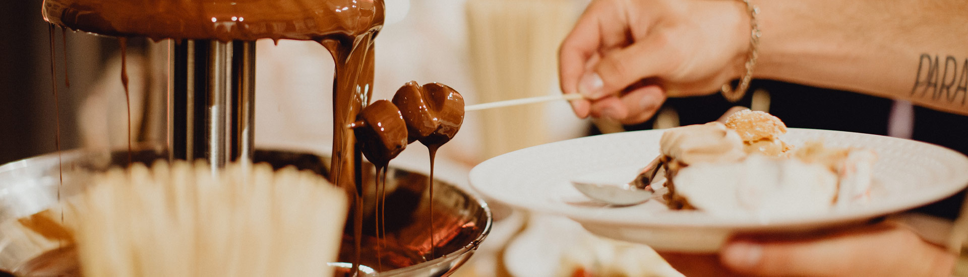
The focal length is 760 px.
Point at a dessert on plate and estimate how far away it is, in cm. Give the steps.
Location: (759, 168)
Endpoints: (660, 159), (869, 178)
Span in pixels = sqrt((869 - 660)**2 + (178 - 159)**2) = 210 px
Actual span ~ 11.0 cm
Distance from the camera = focal length * actual span / span in pixels = 760 * 11.0 / 210 = 39.8 cm
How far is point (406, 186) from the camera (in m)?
0.502
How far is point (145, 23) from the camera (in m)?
0.341
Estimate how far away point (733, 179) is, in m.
0.382
